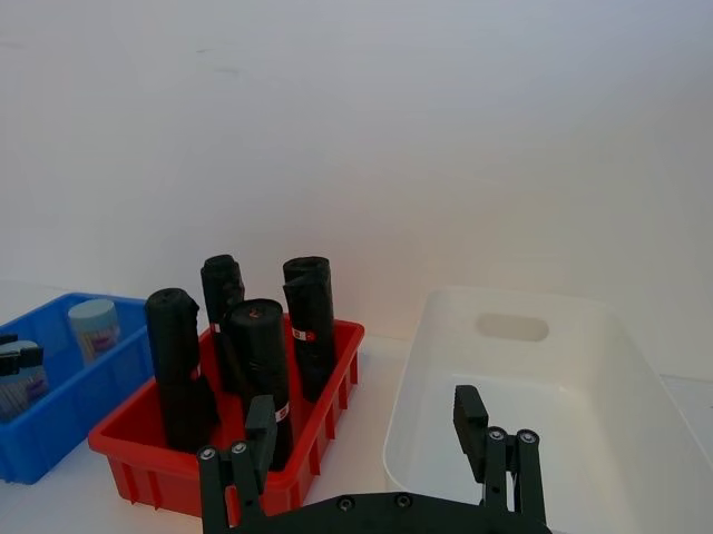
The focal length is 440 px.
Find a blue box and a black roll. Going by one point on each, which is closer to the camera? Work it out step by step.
Blue box: pixel (38, 438), depth ≈ 38.3 cm
Black roll: pixel (308, 277), depth ≈ 42.4 cm
Depths: 38.3 < 42.4
Closer: blue box
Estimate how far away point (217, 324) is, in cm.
46.5
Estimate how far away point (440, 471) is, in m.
0.40
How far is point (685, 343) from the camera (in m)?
0.50
